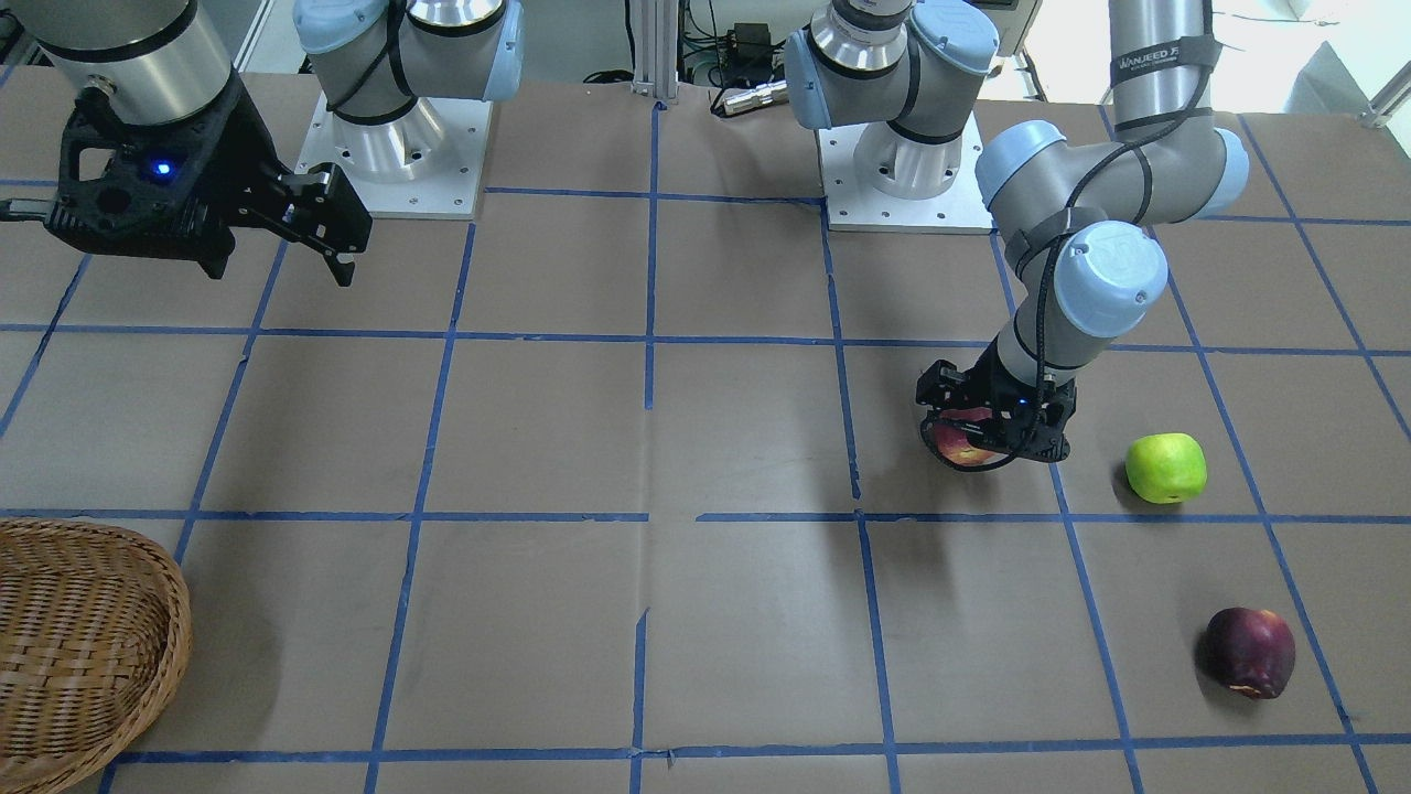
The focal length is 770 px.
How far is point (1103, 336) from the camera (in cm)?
59.0
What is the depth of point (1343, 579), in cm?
85.8
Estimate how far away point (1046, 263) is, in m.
0.598
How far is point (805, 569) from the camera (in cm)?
83.3
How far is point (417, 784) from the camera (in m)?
0.712
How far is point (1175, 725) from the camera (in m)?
0.770
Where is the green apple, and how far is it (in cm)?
(1160, 468), 84.1 cm
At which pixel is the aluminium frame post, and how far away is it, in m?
(655, 21), 1.087 m
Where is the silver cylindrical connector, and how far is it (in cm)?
(769, 95), 117.8 cm
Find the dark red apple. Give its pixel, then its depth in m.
(1250, 652), 0.747 m
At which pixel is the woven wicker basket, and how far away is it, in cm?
(96, 621), 75.3 cm
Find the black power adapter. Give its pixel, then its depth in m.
(750, 45), 2.229 m
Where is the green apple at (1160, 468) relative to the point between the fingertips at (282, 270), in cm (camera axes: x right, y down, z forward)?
80.9, 16.9, 27.5
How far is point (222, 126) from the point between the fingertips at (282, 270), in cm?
16.2
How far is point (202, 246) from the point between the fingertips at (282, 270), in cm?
17.3
